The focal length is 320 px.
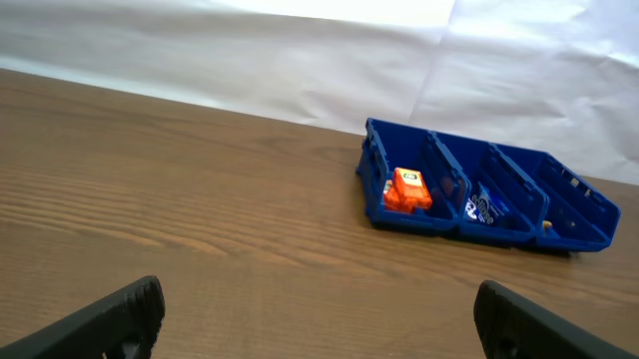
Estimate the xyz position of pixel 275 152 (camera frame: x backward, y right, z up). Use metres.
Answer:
(-0.512, -0.059, 0.045)

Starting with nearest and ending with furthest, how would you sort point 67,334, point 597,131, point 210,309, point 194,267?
point 67,334
point 210,309
point 194,267
point 597,131

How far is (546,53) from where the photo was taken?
563mm

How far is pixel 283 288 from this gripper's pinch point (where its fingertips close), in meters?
0.210

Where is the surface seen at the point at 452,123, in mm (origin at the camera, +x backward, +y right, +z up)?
(-629, 274, 112)

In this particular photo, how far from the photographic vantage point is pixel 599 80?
59.1cm

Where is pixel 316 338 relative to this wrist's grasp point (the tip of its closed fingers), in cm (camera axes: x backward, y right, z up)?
(-16.3, 0.3, -9.2)

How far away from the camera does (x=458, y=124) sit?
631 millimetres

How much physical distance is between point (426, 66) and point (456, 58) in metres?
0.053

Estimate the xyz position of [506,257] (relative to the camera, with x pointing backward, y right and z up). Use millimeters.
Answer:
(-399, 241, -96)

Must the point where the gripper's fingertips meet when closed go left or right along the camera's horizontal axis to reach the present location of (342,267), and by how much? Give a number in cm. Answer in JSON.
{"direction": "right", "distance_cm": 3.1}

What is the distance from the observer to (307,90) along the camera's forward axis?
59.1cm

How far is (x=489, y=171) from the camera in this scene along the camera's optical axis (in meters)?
0.491

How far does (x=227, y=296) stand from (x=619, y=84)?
77.0cm

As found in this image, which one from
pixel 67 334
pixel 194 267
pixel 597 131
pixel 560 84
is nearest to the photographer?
pixel 67 334

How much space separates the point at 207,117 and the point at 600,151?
79.5 centimetres

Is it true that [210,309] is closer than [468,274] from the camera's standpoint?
Yes

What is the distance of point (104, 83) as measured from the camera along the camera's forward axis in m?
0.580

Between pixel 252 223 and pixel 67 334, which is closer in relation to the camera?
pixel 67 334

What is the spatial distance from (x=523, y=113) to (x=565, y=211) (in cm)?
25.8

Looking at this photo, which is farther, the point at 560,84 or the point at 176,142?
the point at 560,84

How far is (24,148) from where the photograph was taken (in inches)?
15.43

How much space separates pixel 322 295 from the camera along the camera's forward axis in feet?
0.975

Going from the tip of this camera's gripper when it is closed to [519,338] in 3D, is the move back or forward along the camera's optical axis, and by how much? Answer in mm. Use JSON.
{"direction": "back", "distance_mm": 26}

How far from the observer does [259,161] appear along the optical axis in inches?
18.84

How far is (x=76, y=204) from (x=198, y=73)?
327 mm

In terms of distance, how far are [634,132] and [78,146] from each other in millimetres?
984
